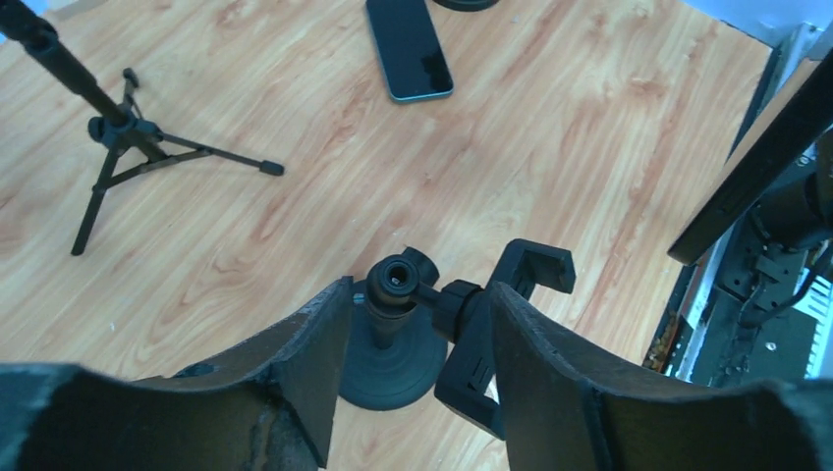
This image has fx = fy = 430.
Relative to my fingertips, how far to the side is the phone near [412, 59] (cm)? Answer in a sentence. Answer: Lining my fingers up with the phone near [412, 59] takes a sideways move of 1.3 cm to the left.
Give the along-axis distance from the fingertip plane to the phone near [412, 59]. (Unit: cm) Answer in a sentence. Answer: The gripper's remaining advance to be level with the phone near [412, 59] is 36.3 cm.
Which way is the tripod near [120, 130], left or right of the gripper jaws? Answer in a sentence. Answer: Relative to the end effector, the tripod near [120, 130] falls on the left.
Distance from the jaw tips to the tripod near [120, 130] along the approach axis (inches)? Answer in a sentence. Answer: Depth-wise, along the approach, the tripod near [120, 130] lies in front of the fingers by 7.6 in.
